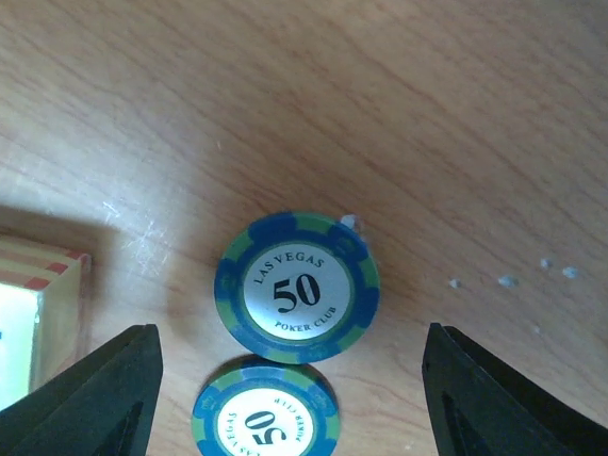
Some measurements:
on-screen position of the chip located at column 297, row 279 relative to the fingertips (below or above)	Above.
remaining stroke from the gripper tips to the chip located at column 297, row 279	0.011 m.
